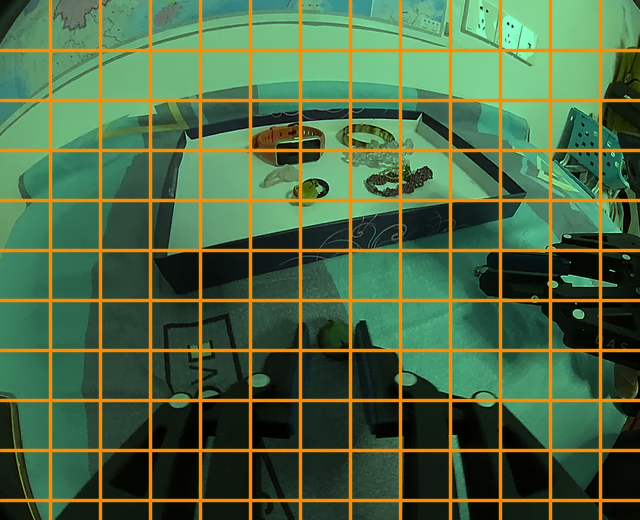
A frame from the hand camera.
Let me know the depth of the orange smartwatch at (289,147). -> 21.5 cm
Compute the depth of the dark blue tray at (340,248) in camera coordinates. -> 15.7 cm
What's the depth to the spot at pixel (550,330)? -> 13.1 cm
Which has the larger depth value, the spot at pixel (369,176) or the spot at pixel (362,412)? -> The spot at pixel (369,176)
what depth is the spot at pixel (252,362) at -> 11.9 cm
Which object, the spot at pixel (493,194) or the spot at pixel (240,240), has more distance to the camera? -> The spot at pixel (493,194)
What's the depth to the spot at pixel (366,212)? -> 19.2 cm
